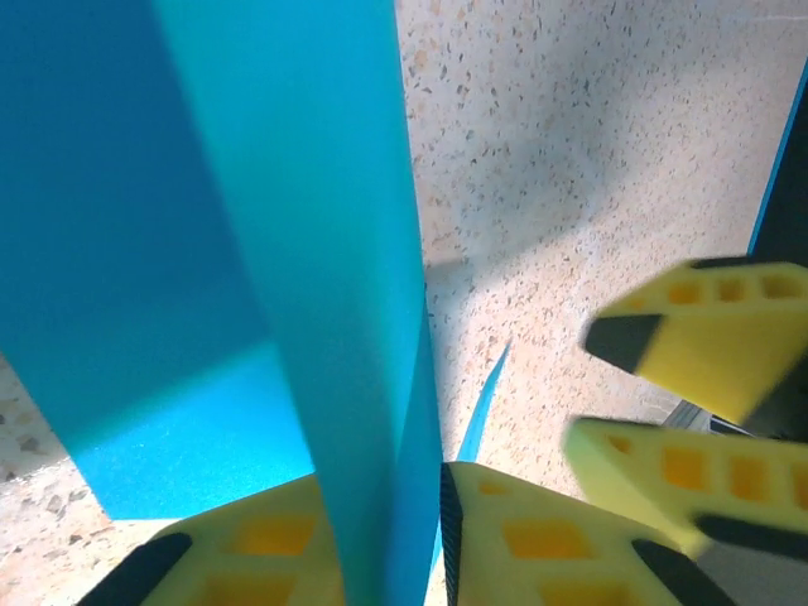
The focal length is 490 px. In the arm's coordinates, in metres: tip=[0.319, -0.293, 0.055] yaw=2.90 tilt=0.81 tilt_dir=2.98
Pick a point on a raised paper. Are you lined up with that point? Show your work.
Raised paper: at (191, 253)
Going straight down, the gripper lands at: (296, 402)
Gap right in the image ≈ -0.016 m
Gap up in the image ≈ 0.041 m
Image right, in the arm's axes = (cos(yaw), sin(yaw)) = (cos(2.90), sin(2.90)) = (-0.971, 0.239)
Image up, in the arm's axes = (-sin(yaw), cos(yaw)) = (-0.239, -0.971)
Move = gap right × image right + gap up × image up = -0.016 × (-0.971, 0.239) + 0.041 × (-0.239, -0.971) = (0.006, -0.044) m
Goal = tip + move = (0.319, -0.293) + (0.006, -0.044) = (0.325, -0.337) m
Length of the move = √(0.006² + (-0.044)²) = 0.044 m
Lined up (within 0.02 m)? 0.044 ≥ 0.02, so no
